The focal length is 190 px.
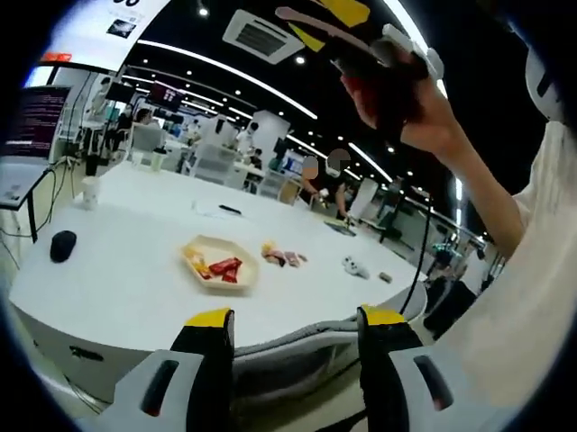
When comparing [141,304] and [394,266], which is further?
[394,266]

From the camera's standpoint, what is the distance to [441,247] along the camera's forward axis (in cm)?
399.2

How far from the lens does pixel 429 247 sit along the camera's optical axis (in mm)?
4288

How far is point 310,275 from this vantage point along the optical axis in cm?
64.6

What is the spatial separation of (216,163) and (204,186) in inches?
41.60

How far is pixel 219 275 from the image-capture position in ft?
1.402

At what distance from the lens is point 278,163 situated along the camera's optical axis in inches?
170.66

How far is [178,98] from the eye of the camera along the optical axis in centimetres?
208.3

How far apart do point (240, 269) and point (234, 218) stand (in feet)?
1.279

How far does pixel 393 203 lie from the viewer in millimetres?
2145

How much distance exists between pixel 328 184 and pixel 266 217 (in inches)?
42.44

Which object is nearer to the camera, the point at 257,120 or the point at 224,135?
the point at 224,135

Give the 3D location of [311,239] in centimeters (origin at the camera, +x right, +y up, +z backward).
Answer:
(10.9, -10.6, -103.9)

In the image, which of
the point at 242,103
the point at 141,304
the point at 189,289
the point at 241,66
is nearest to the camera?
the point at 141,304

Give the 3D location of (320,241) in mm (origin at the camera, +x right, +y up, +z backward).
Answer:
(163, -119, -1069)

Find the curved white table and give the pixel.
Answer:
[117,288]

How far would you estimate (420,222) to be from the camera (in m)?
4.538

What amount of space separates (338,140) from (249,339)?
228.71 inches
